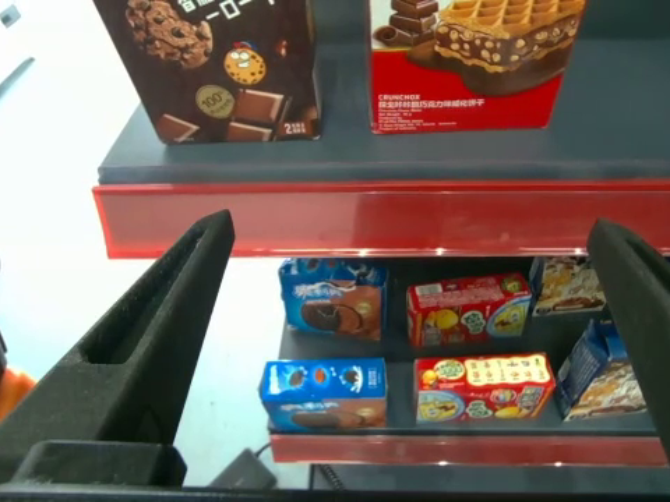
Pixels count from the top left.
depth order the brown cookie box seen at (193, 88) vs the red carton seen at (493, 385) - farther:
the red carton
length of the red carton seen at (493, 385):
5.8 inches
